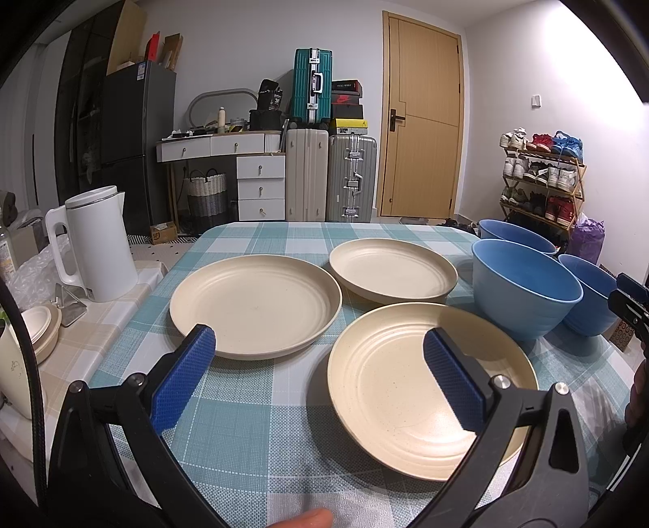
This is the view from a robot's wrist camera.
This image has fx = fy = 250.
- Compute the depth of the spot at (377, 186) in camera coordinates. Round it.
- 274 cm
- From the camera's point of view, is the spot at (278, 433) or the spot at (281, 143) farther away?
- the spot at (281, 143)
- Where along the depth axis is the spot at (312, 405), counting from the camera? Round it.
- 20 cm
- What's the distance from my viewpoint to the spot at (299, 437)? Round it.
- 17 cm
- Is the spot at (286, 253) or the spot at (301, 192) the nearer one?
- the spot at (286, 253)
